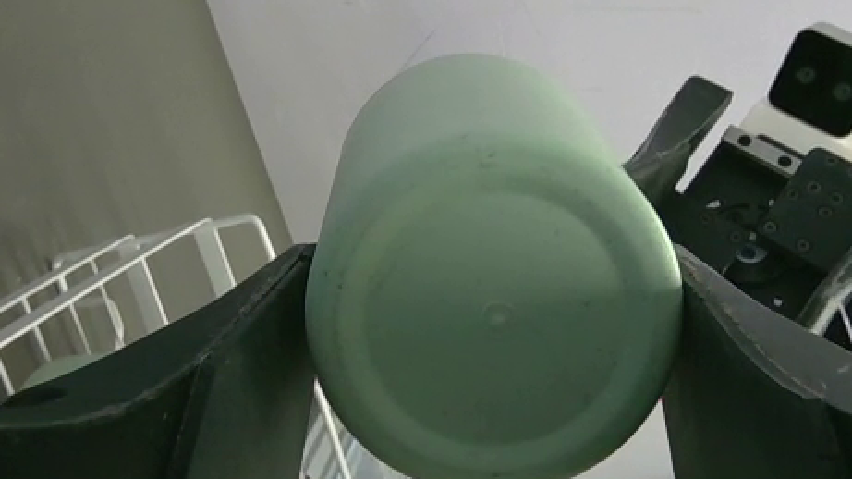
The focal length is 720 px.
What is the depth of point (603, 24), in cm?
72.4
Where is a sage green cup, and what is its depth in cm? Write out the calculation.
Pixel: (496, 296)
Endpoints: (322, 233), (678, 326)
Size in pixels = sqrt((678 - 322)^2 + (326 - 233)^2) = 368 px
True size ≈ 5.8 cm
Distance = focal length * true size / size in pixels = 720 * 5.8 / 368 = 11.3 cm
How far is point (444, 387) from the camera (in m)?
0.11
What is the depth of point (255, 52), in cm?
75.5
